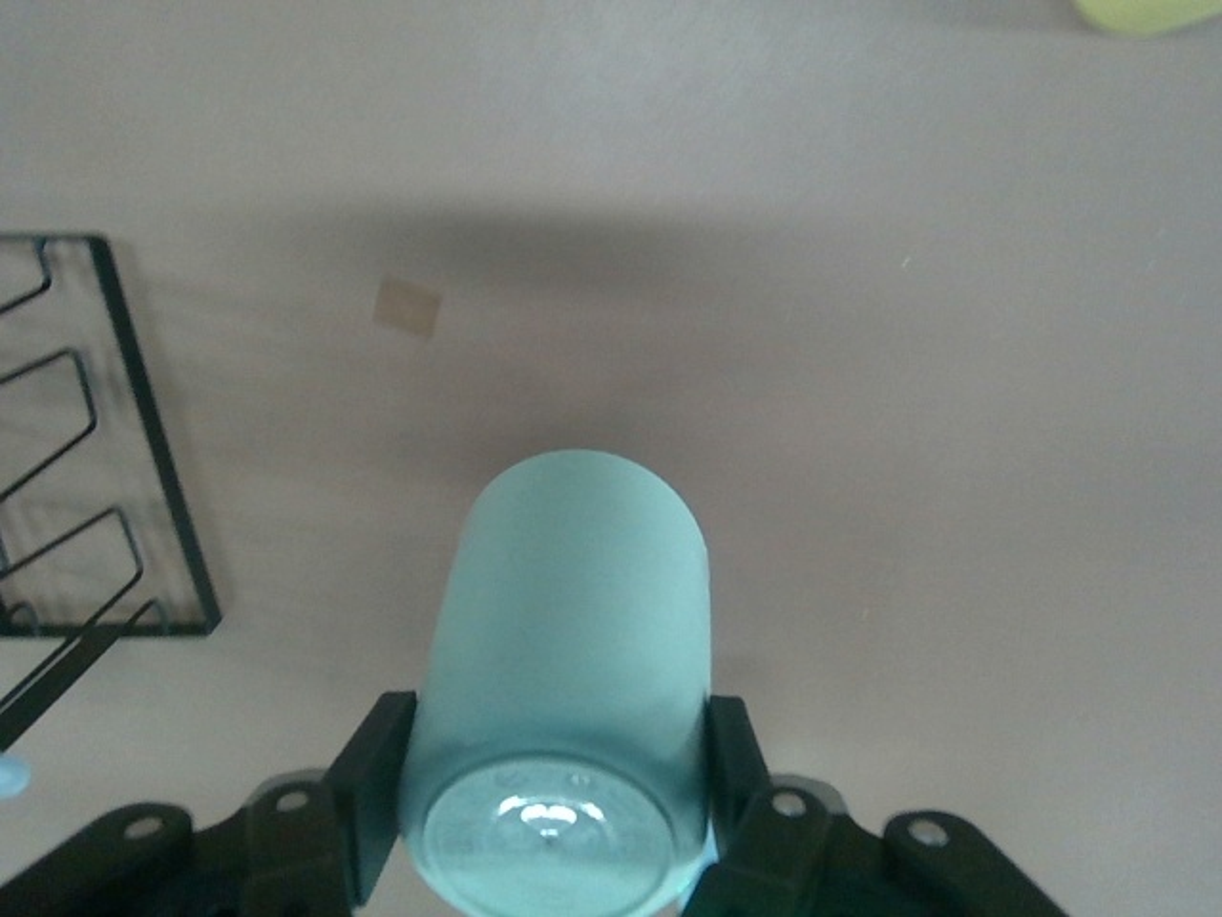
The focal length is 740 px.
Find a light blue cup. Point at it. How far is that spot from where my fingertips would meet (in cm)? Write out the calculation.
Where the fingertips would meet: pixel (567, 730), depth ~ 16.4 cm
Light blue cup: pixel (554, 788), depth ~ 12.0 cm
Forward = object depth - fingertip depth = 12.0 - 16.4 = -4.4 cm
Right of the fingertips ~ 0.1 cm
Down from the fingertips ~ -0.7 cm
Straight-line distance = sqrt(forward**2 + right**2 + down**2) = sqrt((-4.4)**2 + 0.1**2 + (-0.7)**2) = 4.5 cm
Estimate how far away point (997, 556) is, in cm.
41.3
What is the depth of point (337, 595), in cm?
43.0
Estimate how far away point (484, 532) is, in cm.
17.7
